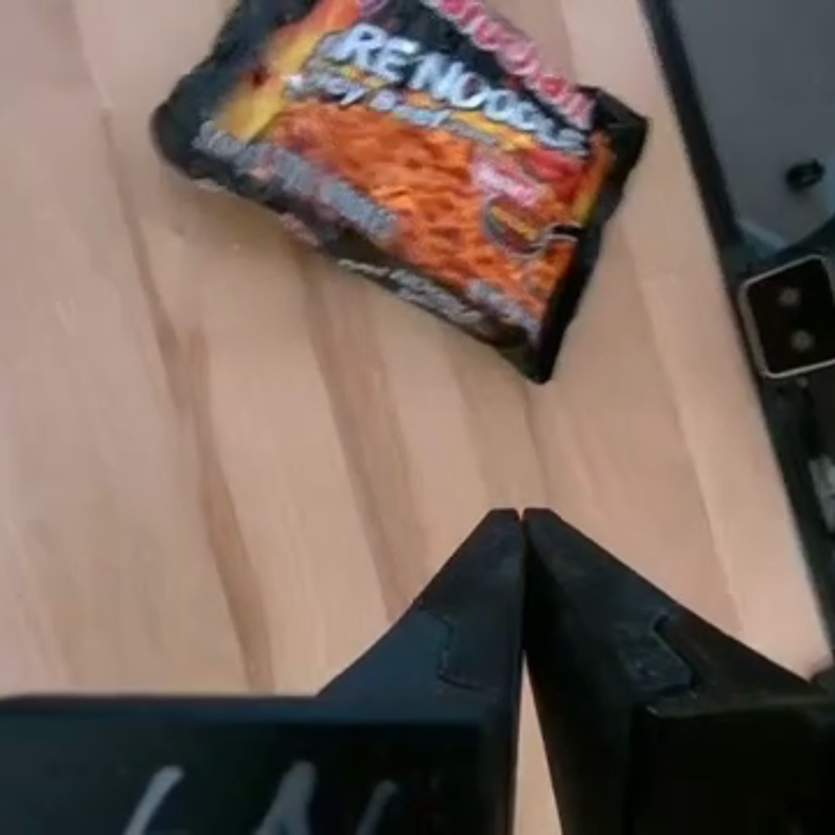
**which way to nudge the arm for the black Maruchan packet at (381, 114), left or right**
From what I can see, left.

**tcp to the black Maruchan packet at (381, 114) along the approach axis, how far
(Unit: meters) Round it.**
0.16 meters forward.

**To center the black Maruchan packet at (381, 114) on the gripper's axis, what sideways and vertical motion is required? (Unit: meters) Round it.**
It's 0.03 meters left and 0.07 meters up in the gripper's frame.

